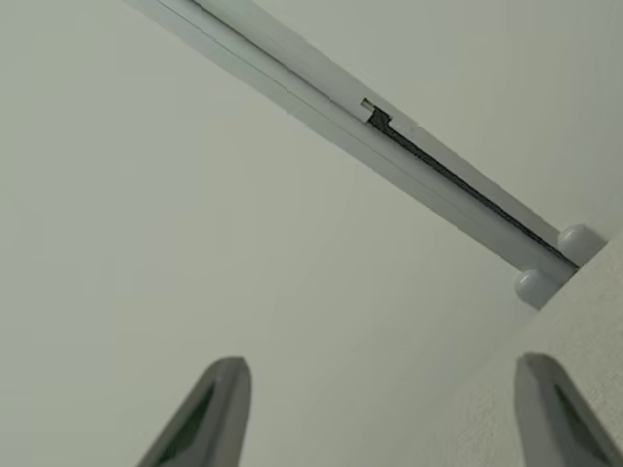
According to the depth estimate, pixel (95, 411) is 35.6 inches from the camera.
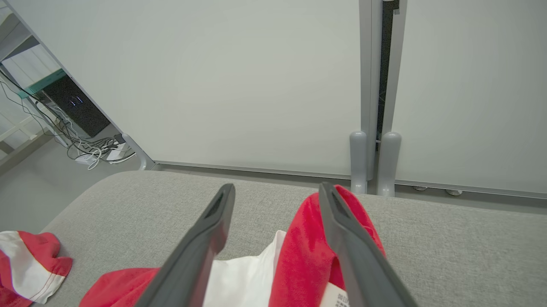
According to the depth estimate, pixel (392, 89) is 15.6 inches from the camera.
